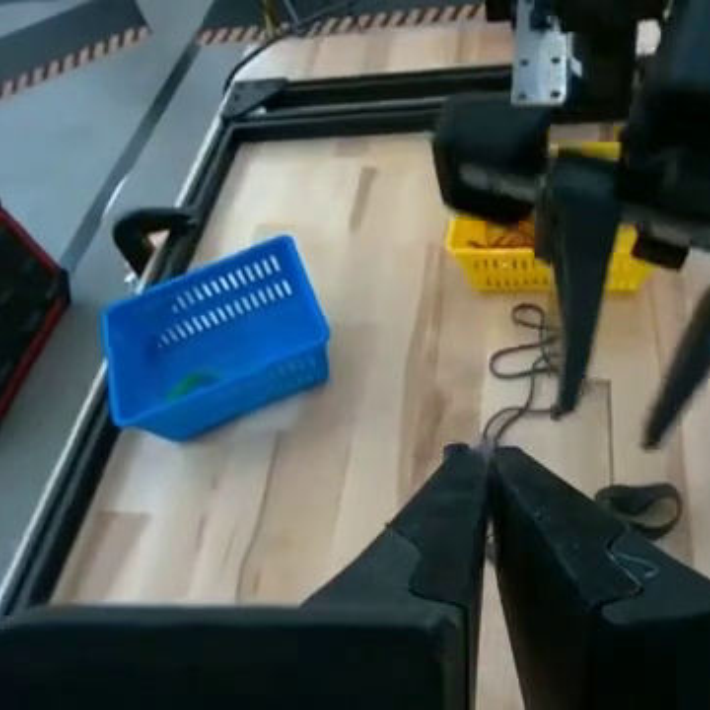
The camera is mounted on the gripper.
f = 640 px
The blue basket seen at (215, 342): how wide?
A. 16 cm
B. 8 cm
A

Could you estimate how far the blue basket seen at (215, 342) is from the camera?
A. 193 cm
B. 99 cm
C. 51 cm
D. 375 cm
C

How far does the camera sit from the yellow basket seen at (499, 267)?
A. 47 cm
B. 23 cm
A

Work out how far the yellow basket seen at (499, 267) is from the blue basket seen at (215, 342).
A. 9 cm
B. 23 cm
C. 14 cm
B

